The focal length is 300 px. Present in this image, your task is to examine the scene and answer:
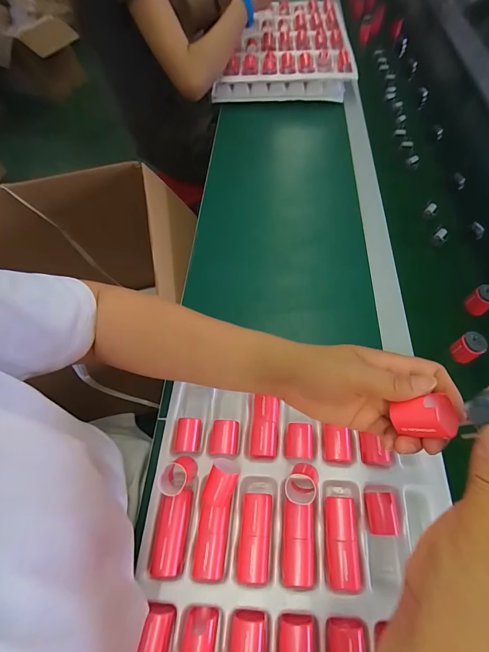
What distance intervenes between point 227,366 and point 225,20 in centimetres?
73.5

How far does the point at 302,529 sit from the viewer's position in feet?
1.000

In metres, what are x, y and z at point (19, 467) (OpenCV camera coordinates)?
(-0.136, 0.087, 0.206)

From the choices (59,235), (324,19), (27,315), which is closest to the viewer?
(27,315)

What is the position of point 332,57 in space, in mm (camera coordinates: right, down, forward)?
(211, -631, 664)

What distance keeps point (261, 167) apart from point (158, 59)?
30.8 cm

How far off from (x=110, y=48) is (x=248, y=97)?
1.189 ft

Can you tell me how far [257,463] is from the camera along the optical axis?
34.9 cm

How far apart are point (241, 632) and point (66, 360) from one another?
29.2 centimetres

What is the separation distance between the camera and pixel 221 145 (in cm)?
76.1

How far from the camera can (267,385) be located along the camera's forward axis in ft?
0.878

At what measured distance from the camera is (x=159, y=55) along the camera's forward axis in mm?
654

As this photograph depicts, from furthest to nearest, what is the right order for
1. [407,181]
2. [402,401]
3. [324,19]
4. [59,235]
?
[324,19]
[59,235]
[407,181]
[402,401]

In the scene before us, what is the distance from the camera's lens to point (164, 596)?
1.004 ft

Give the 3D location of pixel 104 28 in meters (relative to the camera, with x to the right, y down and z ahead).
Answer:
(-0.308, -0.672, 0.693)

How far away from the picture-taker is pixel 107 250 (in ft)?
2.249

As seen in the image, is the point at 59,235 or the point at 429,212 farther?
the point at 59,235

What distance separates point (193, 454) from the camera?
35.7cm

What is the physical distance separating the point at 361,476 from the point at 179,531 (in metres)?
0.200

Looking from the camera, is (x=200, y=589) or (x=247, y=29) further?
(x=247, y=29)

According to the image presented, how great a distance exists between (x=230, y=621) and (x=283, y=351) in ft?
0.835

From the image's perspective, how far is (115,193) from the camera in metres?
0.570

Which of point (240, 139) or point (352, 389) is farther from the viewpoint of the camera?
point (240, 139)
